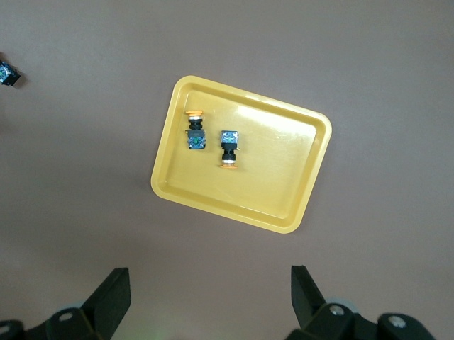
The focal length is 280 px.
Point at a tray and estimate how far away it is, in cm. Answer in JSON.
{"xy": [248, 99], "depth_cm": 55.6}
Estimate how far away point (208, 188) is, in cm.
61.1
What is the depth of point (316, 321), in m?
0.099
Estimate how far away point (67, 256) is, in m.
0.651
